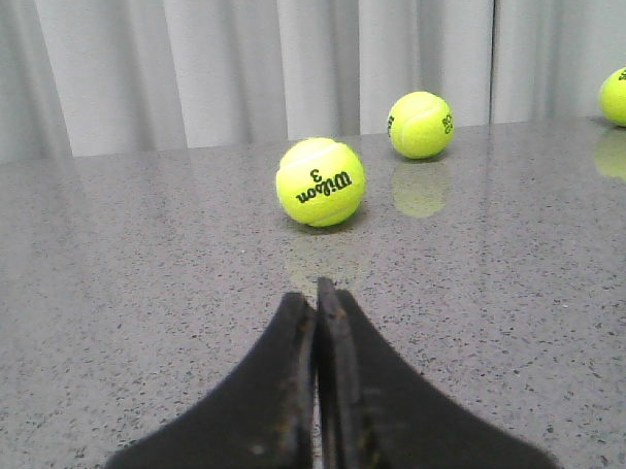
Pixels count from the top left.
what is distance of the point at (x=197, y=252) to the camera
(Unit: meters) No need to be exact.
0.39 m

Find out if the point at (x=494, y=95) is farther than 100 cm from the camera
no

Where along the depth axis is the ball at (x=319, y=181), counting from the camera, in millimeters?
370 mm

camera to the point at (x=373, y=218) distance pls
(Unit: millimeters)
411 mm

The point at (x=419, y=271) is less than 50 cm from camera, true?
yes

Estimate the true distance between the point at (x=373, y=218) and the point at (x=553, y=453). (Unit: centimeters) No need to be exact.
24 cm

